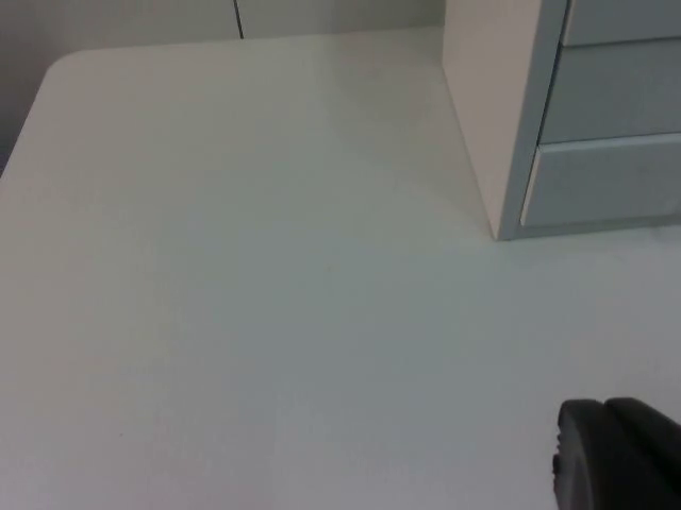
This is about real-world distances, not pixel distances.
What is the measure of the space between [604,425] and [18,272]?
52.3 centimetres

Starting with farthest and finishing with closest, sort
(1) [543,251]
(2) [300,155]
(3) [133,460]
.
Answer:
(2) [300,155]
(1) [543,251]
(3) [133,460]

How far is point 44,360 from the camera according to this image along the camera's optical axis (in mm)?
472

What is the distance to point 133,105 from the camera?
674 mm

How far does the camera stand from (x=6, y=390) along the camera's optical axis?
1.500 feet

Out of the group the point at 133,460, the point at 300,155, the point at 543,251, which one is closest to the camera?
the point at 133,460

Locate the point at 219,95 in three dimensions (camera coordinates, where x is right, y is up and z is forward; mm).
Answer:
(-130, 179, 680)

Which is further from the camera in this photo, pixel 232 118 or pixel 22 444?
pixel 232 118

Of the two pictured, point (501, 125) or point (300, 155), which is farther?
point (300, 155)

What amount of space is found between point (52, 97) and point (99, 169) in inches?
5.62

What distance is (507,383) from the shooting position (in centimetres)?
44.3

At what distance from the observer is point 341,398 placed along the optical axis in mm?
441

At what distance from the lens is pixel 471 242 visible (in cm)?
52.8

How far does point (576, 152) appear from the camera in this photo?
0.46m

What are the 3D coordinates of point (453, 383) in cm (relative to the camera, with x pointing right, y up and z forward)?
(7.4, -7.9, 44.5)

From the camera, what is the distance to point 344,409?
1.427 feet

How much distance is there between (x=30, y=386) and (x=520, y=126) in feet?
1.25

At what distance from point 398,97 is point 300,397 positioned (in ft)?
1.16

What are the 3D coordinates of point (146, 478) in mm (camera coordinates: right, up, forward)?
(-124, -132, 410)

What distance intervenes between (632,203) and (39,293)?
18.27 inches

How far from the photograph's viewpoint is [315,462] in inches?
16.21

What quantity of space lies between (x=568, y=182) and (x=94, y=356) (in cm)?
36.7

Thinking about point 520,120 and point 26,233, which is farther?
point 26,233
